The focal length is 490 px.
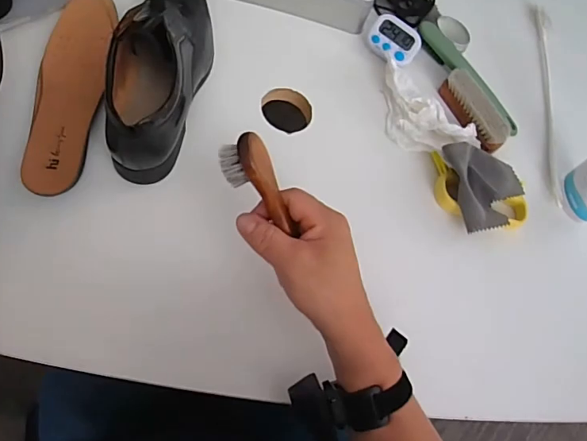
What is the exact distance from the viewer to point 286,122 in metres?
0.569

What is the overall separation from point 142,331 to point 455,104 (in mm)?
488

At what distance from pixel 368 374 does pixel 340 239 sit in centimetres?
11.0

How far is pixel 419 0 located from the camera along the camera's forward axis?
2.233ft

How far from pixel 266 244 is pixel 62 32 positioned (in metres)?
0.382

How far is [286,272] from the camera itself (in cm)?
38.4

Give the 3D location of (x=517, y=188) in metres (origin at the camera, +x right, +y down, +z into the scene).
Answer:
(0.299, -0.045, 0.589)

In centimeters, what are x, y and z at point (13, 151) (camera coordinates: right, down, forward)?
(-29.6, -8.1, 46.0)

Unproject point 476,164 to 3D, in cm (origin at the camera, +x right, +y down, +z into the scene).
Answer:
(23.2, -6.9, 57.4)

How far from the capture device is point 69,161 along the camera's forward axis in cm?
47.0

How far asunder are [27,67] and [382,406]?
1.733ft

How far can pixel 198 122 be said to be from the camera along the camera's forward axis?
0.534 metres

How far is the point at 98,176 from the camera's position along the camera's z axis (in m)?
0.480

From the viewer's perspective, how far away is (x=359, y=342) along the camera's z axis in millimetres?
385

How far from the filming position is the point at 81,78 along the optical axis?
0.511 meters

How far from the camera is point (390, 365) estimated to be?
392 mm
